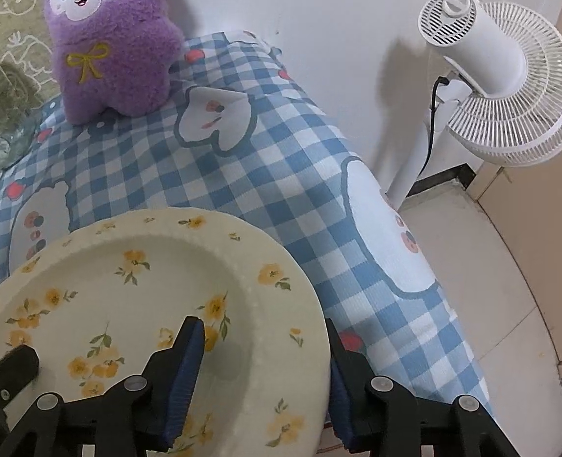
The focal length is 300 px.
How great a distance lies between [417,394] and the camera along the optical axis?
5.20 inches

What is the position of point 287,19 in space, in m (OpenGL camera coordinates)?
(0.015, 0.287, -0.343)

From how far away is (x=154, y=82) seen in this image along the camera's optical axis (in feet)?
0.743

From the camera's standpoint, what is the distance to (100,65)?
19.1 centimetres

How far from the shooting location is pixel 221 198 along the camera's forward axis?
192mm

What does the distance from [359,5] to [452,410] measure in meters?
0.490

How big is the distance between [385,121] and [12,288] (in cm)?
69.2

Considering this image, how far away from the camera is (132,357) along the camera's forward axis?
0.125 meters

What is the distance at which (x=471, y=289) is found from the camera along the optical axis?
88.9 cm

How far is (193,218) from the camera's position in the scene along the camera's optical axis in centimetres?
16.1

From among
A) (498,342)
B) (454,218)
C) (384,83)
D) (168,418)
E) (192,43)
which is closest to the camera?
(168,418)

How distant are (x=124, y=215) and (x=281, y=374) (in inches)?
5.38

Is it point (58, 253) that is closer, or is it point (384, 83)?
point (58, 253)

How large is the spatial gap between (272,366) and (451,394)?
0.118 m

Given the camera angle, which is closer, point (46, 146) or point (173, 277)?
point (173, 277)

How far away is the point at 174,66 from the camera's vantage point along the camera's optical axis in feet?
0.912

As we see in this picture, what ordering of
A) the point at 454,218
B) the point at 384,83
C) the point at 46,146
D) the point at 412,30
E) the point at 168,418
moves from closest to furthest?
the point at 168,418, the point at 46,146, the point at 412,30, the point at 384,83, the point at 454,218

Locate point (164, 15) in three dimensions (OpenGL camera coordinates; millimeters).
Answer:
(-96, 189, -201)

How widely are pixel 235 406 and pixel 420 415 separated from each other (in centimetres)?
5.5

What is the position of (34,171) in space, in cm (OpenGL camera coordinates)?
(-23.9, 6.1, -21.9)

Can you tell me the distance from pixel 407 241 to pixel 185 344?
142 mm

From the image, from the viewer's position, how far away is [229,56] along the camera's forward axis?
0.281 metres

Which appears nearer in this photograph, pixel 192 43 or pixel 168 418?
pixel 168 418
